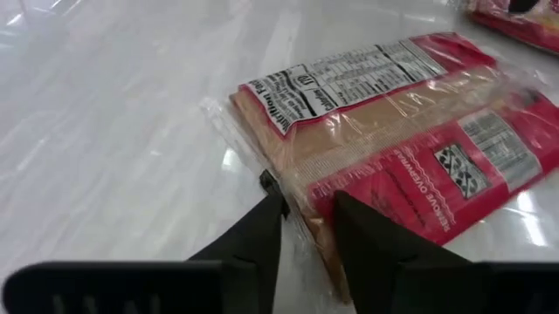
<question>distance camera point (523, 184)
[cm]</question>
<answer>12 cm.</answer>
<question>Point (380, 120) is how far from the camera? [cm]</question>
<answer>13 cm.</answer>
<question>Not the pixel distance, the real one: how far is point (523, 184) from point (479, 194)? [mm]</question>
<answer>28 mm.</answer>
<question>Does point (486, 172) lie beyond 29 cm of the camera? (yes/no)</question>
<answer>No.</answer>
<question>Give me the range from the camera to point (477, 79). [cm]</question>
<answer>15 cm.</answer>
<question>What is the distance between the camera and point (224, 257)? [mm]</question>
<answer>61 mm.</answer>
